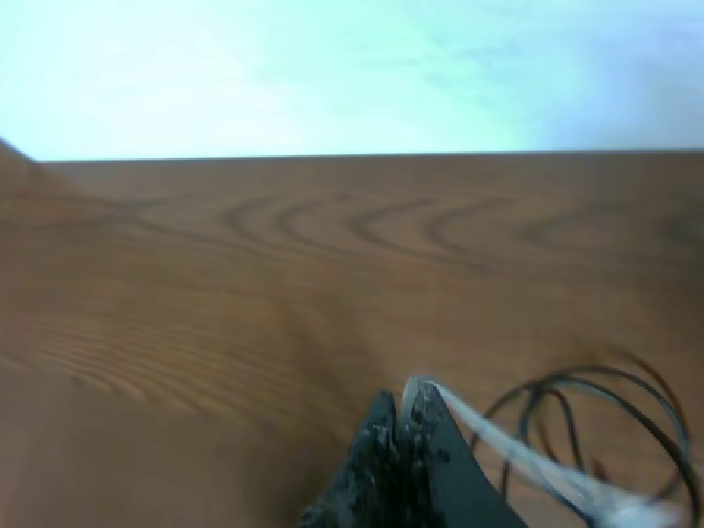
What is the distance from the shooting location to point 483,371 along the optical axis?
439 millimetres

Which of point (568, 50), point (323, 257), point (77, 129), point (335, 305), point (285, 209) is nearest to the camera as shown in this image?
point (568, 50)

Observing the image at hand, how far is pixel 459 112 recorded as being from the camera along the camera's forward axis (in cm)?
50.0

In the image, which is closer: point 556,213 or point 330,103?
point 556,213

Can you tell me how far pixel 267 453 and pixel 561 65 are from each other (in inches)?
18.32

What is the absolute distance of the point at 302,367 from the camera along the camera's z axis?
0.516m

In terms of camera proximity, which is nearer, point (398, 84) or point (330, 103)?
point (398, 84)

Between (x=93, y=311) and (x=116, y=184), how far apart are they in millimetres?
231

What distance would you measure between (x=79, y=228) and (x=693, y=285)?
2.723ft

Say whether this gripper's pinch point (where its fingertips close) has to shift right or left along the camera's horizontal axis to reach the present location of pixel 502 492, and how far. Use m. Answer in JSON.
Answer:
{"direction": "right", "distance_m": 0.118}

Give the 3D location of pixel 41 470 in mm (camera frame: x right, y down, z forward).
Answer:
(-362, 242, 589)

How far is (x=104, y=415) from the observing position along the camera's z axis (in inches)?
23.18

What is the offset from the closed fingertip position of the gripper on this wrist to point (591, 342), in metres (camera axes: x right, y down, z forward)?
(0.209, 0.037, 0.317)

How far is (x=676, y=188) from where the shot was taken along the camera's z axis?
44.3cm

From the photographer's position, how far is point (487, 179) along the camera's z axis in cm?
53.3

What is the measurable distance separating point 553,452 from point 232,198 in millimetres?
511

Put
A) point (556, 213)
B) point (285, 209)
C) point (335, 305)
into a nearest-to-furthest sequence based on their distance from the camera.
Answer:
1. point (556, 213)
2. point (335, 305)
3. point (285, 209)

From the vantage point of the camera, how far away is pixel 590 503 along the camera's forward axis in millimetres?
360

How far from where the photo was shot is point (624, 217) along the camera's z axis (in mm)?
451

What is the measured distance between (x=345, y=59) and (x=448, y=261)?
0.768 feet

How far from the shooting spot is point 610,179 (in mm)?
474

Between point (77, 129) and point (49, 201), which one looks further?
point (49, 201)

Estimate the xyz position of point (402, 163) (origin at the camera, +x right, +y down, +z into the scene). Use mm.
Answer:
(64, -125, 591)

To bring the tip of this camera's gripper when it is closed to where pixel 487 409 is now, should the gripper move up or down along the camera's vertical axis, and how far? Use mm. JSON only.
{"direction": "down", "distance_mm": 98}

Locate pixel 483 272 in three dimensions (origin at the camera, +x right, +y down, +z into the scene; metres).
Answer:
(0.137, 0.008, 0.485)

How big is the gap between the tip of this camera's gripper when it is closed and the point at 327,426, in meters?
0.402

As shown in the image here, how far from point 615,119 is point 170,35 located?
1.554 ft
